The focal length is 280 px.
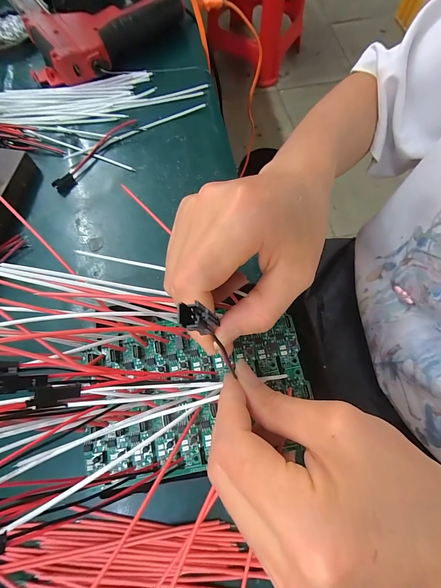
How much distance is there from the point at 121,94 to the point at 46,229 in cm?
15.9

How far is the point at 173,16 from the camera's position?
0.984ft

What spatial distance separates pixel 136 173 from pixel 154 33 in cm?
16.0

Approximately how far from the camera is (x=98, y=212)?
9.60 inches

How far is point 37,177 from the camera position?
0.849 feet

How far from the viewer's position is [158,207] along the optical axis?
24.4 centimetres

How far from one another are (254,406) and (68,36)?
1.211ft

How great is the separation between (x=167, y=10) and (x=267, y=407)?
0.394 metres

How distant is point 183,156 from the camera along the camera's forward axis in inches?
10.20

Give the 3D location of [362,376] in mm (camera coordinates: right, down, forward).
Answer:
(150, 88, 297)

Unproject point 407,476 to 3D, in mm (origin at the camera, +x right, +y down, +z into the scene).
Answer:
(68, 66, 101)

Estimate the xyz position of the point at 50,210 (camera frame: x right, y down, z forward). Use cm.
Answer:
(-15.0, -7.4, 24.6)

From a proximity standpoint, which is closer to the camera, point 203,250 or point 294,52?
point 203,250

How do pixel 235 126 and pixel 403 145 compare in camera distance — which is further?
pixel 235 126

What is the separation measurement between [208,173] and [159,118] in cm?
8.2

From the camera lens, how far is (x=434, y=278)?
20.9 centimetres

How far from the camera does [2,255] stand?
232 mm

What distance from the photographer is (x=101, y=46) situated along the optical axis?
269 millimetres

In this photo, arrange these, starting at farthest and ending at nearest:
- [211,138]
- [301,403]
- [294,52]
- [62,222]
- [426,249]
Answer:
1. [294,52]
2. [211,138]
3. [62,222]
4. [426,249]
5. [301,403]

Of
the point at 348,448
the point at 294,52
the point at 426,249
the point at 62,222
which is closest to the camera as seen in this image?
the point at 348,448

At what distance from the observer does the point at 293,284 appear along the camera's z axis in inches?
5.28

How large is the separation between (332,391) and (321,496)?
0.233 meters
